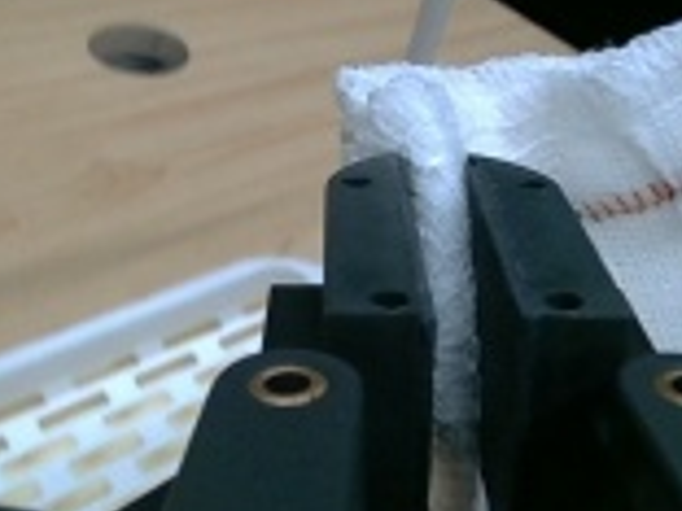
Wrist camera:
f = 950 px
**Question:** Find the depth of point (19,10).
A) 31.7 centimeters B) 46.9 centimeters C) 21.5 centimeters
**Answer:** B)

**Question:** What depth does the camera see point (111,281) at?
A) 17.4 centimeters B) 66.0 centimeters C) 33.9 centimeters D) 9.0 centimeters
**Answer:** C)

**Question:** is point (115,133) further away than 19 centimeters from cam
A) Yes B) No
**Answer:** A)

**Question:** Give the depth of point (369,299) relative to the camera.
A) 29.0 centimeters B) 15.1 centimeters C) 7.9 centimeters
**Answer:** C)

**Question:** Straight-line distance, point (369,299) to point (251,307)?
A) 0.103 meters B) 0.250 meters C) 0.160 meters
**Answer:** B)

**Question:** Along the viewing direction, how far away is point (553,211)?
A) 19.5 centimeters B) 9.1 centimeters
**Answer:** B)

